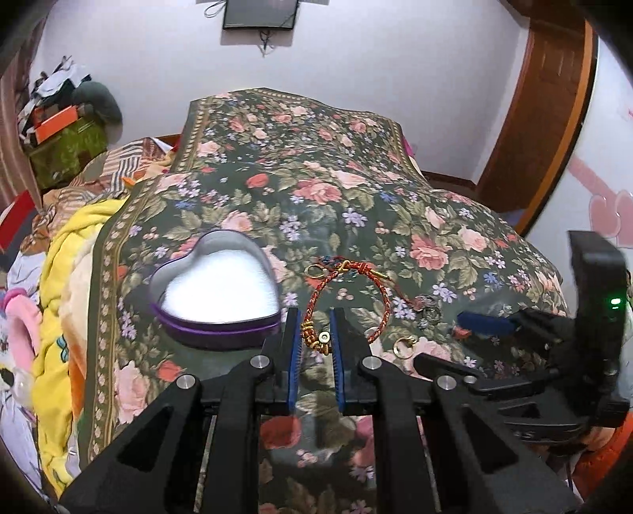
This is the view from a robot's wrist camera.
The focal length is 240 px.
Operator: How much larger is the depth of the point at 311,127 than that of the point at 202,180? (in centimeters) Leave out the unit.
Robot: 36.3
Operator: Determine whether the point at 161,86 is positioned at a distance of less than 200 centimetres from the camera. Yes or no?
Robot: Yes
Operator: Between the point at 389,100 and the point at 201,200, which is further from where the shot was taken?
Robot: point at 389,100
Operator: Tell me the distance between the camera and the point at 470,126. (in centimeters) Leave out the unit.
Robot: 158.7
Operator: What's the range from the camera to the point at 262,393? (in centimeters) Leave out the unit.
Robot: 6.6
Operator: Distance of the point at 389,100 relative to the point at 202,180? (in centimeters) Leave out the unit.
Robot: 159.7
